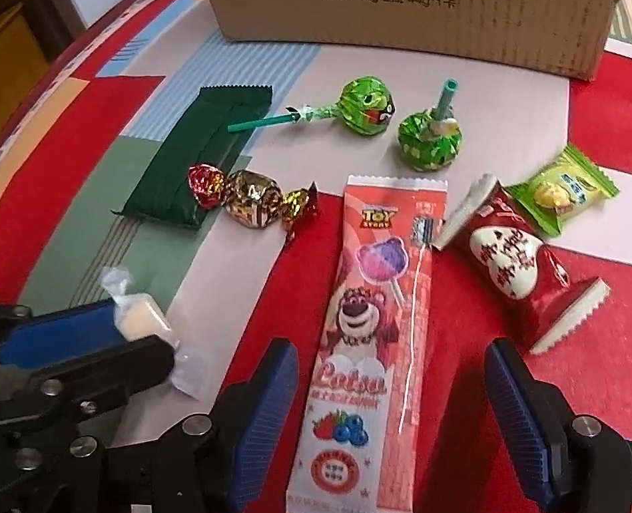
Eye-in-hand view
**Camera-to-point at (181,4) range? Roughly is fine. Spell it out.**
thirty-two centimetres

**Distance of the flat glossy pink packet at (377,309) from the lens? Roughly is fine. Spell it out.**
thirteen centimetres

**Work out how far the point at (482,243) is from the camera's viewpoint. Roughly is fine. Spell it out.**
thirteen centimetres

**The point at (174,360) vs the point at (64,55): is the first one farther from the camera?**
no

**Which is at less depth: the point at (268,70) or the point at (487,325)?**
the point at (487,325)

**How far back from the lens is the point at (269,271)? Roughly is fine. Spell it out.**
sixteen centimetres

